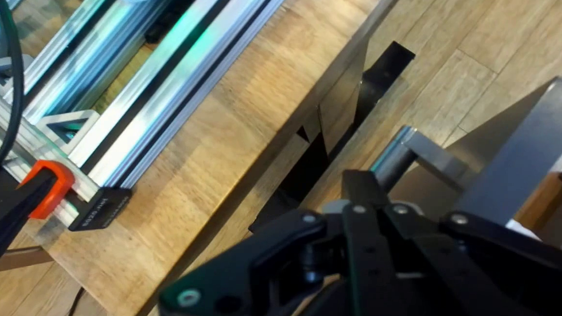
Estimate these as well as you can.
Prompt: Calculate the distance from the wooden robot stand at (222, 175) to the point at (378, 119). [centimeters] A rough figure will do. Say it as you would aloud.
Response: Eighty-three centimetres.

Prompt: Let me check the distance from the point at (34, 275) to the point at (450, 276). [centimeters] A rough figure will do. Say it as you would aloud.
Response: One hundred thirty-four centimetres.

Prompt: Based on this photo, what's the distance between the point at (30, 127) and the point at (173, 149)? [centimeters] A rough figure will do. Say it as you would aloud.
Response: Ten centimetres.

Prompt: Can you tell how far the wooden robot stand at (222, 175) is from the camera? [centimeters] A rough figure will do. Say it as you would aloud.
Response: Twenty-eight centimetres.

